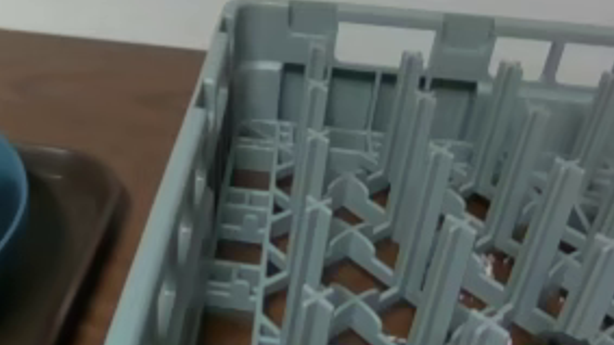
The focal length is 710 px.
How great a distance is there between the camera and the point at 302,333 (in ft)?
0.765

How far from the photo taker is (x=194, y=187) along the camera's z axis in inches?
11.37

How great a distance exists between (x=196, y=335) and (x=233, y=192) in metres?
0.104

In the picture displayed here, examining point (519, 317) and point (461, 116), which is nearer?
point (519, 317)

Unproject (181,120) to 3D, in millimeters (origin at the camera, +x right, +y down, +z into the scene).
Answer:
(-91, -38, 504)

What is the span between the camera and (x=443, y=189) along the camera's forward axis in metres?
0.347

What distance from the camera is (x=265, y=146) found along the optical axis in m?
0.468

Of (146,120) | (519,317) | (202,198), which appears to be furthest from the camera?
(146,120)

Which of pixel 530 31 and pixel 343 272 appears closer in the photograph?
pixel 343 272

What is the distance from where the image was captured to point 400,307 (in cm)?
35.9

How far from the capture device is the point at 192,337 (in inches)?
12.12

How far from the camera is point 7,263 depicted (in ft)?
1.013

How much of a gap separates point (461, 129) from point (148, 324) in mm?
325

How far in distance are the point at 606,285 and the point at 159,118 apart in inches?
12.35

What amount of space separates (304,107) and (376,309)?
5.41 inches

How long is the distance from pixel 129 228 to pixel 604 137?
0.963 ft

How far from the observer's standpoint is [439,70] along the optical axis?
1.545 ft

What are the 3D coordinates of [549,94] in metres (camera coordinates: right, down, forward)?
(0.148, -0.050, 0.477)

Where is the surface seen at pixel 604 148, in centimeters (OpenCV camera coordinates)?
(18.0, -1.6, 48.4)

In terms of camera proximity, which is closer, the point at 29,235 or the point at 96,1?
the point at 29,235

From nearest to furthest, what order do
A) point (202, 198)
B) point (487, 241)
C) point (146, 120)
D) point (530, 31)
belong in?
point (202, 198) → point (487, 241) → point (530, 31) → point (146, 120)

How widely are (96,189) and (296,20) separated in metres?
0.166

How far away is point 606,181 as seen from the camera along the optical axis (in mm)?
476
